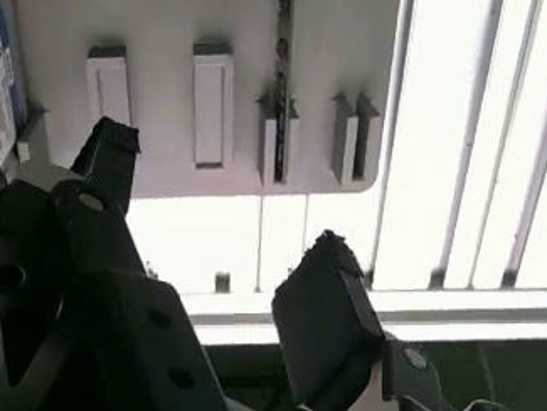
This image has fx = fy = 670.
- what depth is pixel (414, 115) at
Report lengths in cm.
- Approx. 34.0 cm
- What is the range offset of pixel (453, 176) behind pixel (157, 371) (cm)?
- Approx. 28.2 cm
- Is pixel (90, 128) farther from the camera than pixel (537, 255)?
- Nope
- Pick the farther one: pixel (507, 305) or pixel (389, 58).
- Pixel (507, 305)
